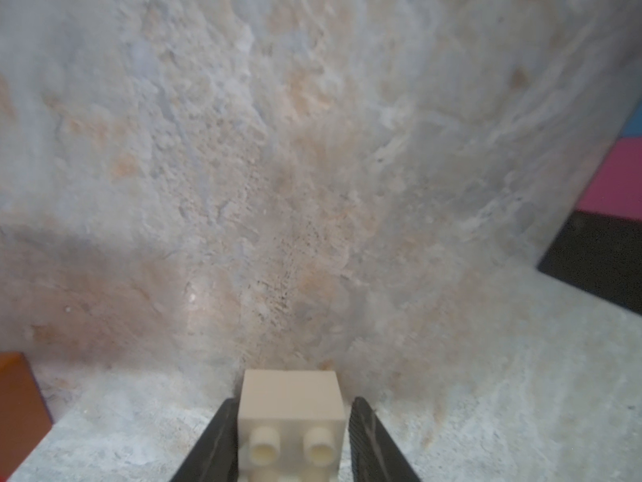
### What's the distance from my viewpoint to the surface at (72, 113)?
6.3 centimetres

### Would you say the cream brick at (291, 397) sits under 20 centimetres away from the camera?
Yes

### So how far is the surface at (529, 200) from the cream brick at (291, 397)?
9.0 centimetres

